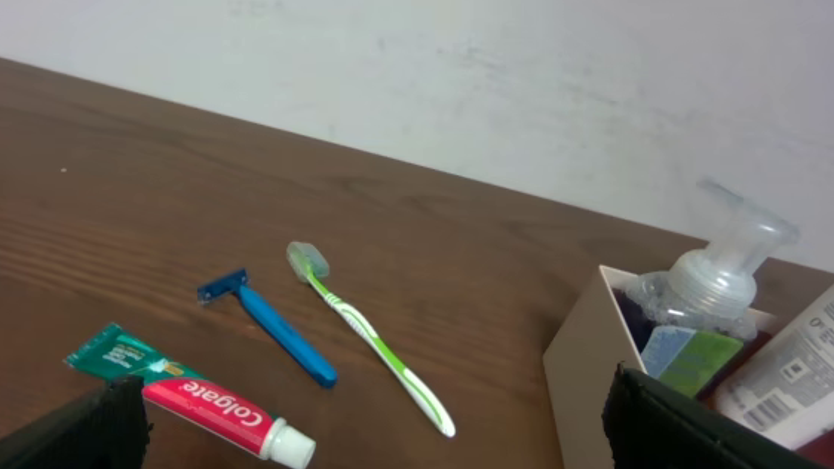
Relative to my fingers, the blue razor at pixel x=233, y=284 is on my left.
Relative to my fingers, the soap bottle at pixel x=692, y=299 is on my right.
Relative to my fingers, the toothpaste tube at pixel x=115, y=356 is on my left.
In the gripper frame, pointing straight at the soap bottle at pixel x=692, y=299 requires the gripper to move down.
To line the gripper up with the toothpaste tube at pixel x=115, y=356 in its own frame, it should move 144 millimetres to the left and 114 millimetres down.
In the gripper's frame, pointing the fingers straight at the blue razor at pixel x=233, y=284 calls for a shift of 96 millimetres to the left and 117 millimetres down.
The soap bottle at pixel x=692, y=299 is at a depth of 275 millimetres.
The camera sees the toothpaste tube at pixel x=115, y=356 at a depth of 273 millimetres.
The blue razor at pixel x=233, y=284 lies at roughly 346 millimetres from the camera.
